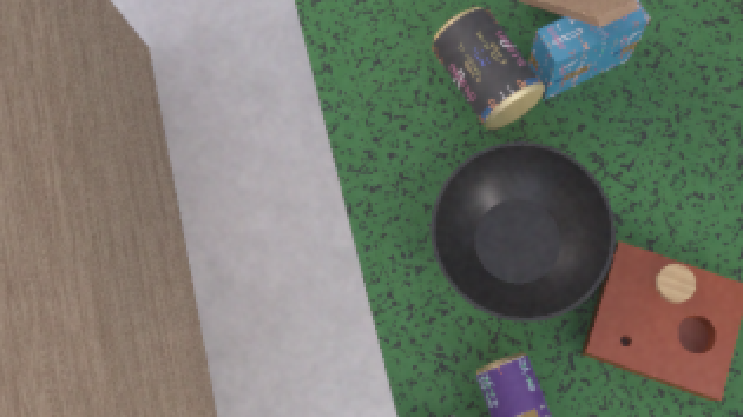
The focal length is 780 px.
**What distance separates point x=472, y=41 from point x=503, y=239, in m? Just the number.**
0.204

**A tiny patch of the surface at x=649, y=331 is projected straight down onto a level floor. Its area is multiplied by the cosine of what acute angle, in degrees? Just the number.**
0

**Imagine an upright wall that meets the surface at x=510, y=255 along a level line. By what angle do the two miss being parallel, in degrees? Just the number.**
90

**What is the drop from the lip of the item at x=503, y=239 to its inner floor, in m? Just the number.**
0.055

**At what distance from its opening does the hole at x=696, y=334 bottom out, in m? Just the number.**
0.023

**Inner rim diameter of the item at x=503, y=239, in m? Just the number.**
0.169

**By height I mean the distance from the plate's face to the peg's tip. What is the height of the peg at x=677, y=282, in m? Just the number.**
0.010

